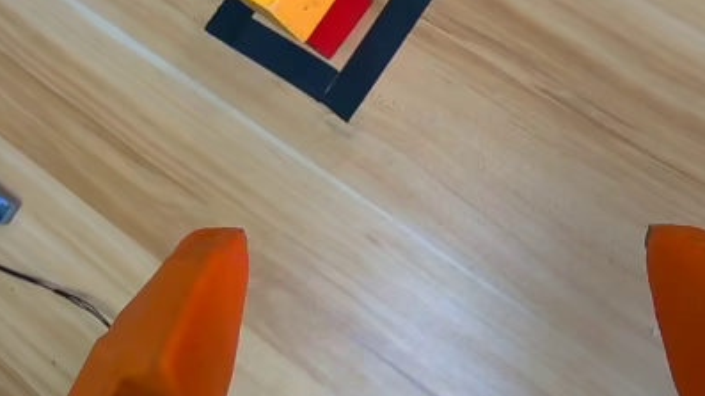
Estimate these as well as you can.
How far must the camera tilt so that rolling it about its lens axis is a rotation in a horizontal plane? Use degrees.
17°
